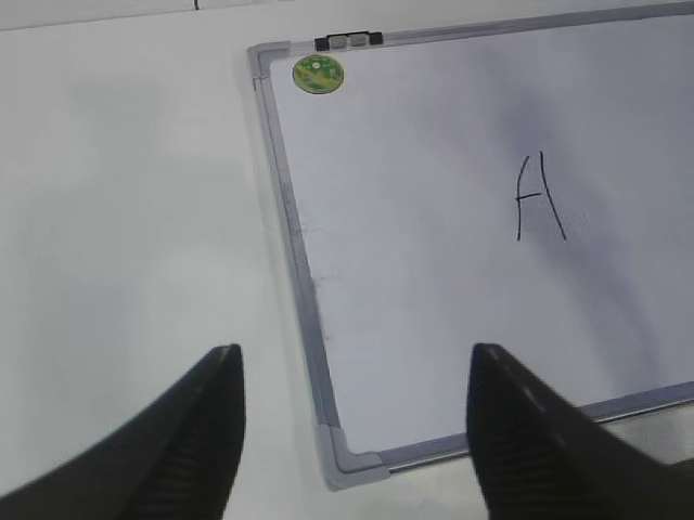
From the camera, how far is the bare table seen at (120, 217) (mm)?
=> 479 millimeters.
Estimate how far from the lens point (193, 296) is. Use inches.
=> 17.8 inches.
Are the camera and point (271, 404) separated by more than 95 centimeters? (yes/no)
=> No.
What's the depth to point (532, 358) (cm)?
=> 44.9 centimeters.
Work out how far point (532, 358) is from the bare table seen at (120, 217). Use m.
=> 0.378 meters.
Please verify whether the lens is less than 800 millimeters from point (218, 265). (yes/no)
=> Yes.
